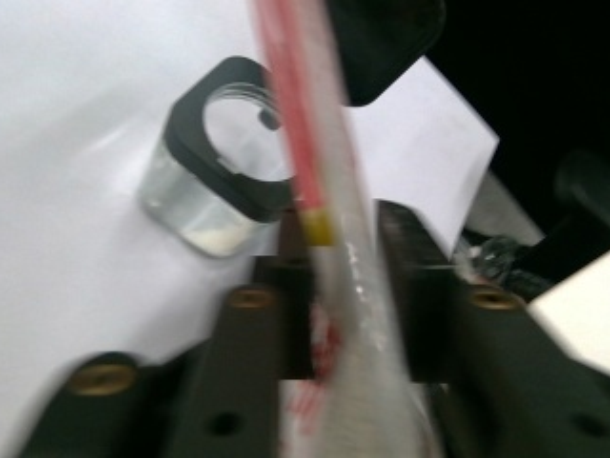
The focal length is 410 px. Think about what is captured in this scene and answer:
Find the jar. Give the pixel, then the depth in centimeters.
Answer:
(218, 187), 19.1 centimeters

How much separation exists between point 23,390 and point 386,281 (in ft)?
0.613

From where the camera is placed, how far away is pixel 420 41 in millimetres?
193

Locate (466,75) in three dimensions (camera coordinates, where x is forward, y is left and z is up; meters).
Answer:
(0.979, -0.383, 0.365)

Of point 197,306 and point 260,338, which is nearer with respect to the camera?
point 260,338

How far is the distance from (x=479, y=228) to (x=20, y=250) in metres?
1.369

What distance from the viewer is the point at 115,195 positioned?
0.782ft

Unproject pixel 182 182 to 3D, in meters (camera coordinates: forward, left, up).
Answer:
(0.203, 0.061, 0.023)

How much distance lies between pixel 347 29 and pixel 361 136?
164 mm

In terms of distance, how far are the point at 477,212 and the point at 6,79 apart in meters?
1.372

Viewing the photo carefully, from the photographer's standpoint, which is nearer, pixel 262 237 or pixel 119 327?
pixel 119 327

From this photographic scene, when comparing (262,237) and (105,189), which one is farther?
(262,237)

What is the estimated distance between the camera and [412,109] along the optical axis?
41.0 cm

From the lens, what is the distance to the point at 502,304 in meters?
0.073

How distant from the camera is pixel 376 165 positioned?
35.9 centimetres

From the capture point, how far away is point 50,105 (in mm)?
237

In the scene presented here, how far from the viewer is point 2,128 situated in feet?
0.720

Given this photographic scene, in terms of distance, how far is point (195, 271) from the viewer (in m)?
0.247
